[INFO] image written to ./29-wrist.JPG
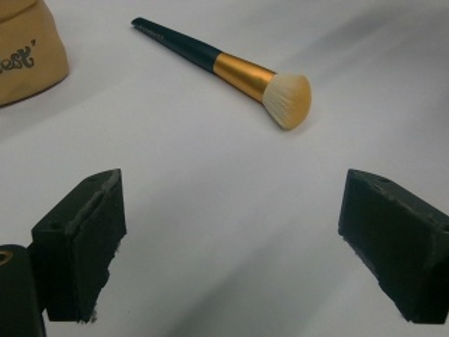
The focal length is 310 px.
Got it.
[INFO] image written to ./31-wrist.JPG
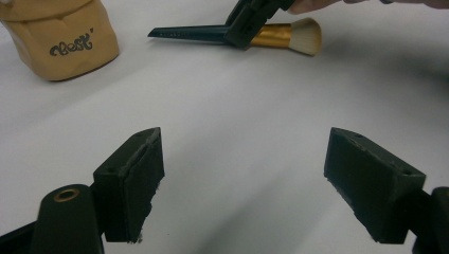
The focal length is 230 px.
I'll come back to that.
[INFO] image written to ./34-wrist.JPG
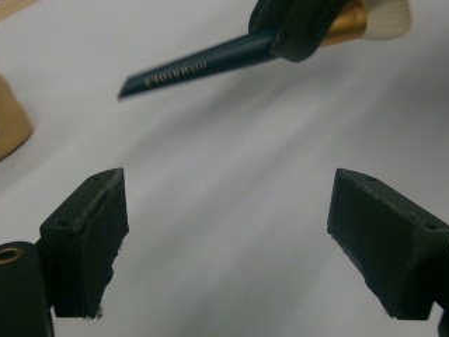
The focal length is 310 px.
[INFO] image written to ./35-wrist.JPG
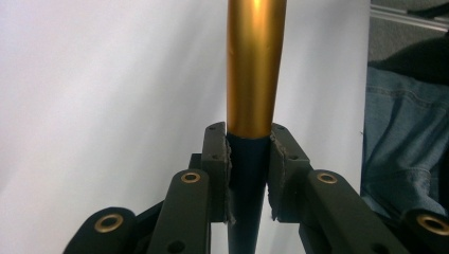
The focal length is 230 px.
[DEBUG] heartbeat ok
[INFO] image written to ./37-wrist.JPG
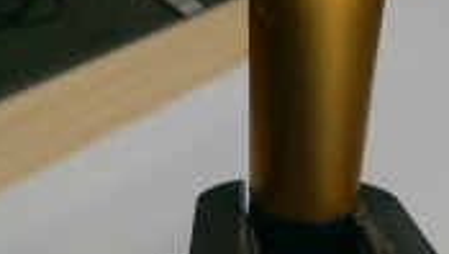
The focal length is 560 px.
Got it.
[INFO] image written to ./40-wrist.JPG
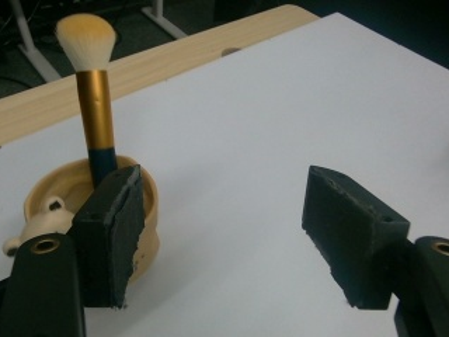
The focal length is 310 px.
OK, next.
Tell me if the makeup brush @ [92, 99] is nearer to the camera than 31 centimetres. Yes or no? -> Yes.
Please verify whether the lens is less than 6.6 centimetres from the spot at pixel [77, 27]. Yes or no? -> No.
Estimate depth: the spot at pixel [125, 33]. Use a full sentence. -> From the viewpoint of this photo, the spot at pixel [125, 33] is 163.4 centimetres away.
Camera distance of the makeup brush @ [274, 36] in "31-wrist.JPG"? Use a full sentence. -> The makeup brush @ [274, 36] in "31-wrist.JPG" lies at roughly 23.5 centimetres from the camera.
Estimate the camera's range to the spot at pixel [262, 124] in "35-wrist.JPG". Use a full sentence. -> The spot at pixel [262, 124] in "35-wrist.JPG" is at a depth of 8.6 centimetres.
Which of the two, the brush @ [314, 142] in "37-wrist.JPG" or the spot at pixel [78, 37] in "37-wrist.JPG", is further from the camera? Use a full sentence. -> Comparing the brush @ [314, 142] in "37-wrist.JPG" with the spot at pixel [78, 37] in "37-wrist.JPG", the object at greater depth is the spot at pixel [78, 37] in "37-wrist.JPG".
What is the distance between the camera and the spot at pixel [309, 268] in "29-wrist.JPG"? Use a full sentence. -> The spot at pixel [309, 268] in "29-wrist.JPG" is at a depth of 16.3 centimetres.
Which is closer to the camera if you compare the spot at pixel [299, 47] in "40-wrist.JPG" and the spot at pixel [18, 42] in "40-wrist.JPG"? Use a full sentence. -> Measured from the camera, the closer of the spot at pixel [299, 47] in "40-wrist.JPG" and the spot at pixel [18, 42] in "40-wrist.JPG" is the spot at pixel [299, 47] in "40-wrist.JPG".
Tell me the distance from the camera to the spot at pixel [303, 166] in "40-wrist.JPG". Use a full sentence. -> Relative to the camera, the spot at pixel [303, 166] in "40-wrist.JPG" sits at a depth of 33.1 centimetres.
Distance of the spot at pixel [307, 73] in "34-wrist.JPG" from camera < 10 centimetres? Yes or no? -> No.
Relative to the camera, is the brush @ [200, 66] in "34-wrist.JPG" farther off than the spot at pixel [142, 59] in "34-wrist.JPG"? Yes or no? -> No.
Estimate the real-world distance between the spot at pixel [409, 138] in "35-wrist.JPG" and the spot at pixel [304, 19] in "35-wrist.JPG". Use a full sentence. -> The segment joining the spot at pixel [409, 138] in "35-wrist.JPG" and the spot at pixel [304, 19] in "35-wrist.JPG" has a length of 19.6 centimetres.
